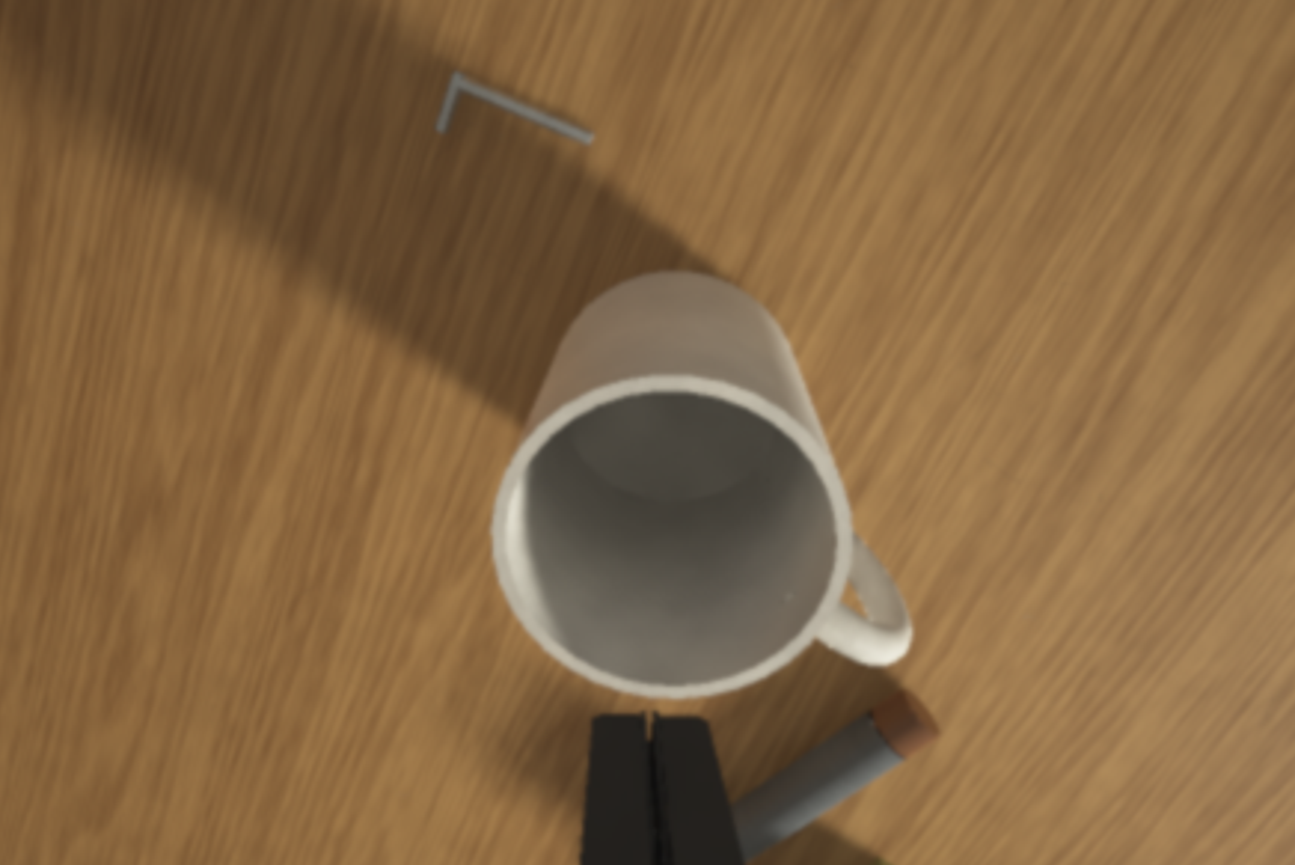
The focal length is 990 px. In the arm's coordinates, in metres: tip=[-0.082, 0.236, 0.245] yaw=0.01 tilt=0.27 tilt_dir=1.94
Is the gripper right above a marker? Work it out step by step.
Marker: pixel (833, 771)
Going straight down, the gripper lands at: (666, 355)
Offset right in the image ≈ 0.060 m
Offset up in the image ≈ -0.134 m
Image right, in the arm's axes = (cos(yaw), sin(yaw)) = (cos(0.01), sin(0.01)) = (1.000, 0.010)
Image up, in the arm's axes = (-sin(yaw), cos(yaw)) = (-0.010, 1.000)
Move = offset right × image right + offset up × image up = 0.060 × (1.000, 0.010) + (-0.134) × (-0.010, 1.000) = (0.061, -0.133) m
Goal = tip + move = (-0.082, 0.236) + (0.061, -0.133) = (-0.021, 0.103) m
Length of the move = √(0.061² + (-0.133)²) = 0.146 m
Lined up (within 0.02 m)? 0.146 ≥ 0.02, so no
